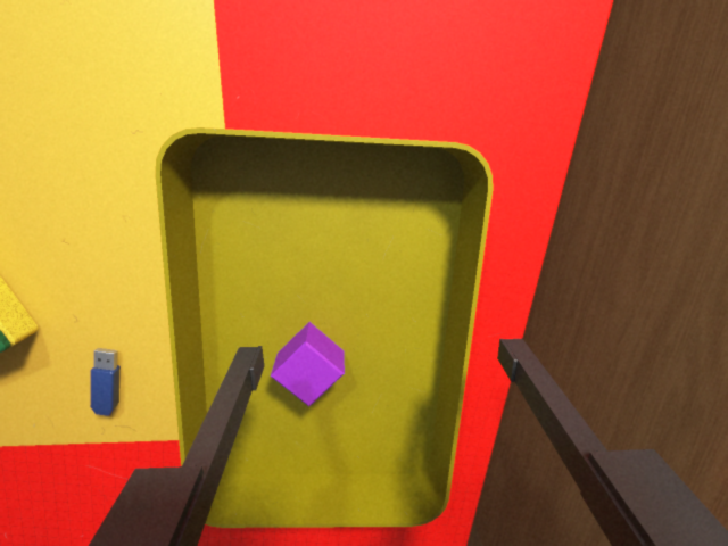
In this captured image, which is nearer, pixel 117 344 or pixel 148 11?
pixel 148 11

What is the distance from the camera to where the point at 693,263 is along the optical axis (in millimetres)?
321

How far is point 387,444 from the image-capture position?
0.288 m

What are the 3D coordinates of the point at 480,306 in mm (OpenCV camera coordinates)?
(76, 22, 266)

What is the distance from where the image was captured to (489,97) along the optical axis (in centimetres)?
22.9

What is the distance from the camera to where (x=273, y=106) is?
0.225 m

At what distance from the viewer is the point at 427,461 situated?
294 millimetres

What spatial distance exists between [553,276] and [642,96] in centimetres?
21.5

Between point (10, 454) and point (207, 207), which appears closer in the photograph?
point (207, 207)

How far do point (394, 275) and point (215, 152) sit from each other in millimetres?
124

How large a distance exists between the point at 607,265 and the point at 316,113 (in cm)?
34.4

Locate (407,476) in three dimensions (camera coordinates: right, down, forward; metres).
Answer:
(0.031, 0.146, 0.295)

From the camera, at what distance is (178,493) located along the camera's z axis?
0.338 feet

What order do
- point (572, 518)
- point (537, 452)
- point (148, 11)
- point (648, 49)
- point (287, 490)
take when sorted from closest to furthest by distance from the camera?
point (148, 11) → point (287, 490) → point (648, 49) → point (572, 518) → point (537, 452)

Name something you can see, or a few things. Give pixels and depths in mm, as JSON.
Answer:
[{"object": "tray", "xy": [340, 273], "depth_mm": 250}, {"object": "plug", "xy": [105, 382], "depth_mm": 255}, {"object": "cube", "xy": [308, 364], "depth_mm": 233}]

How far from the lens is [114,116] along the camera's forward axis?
0.221 meters

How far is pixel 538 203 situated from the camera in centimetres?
24.8

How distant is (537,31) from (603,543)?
0.433 metres
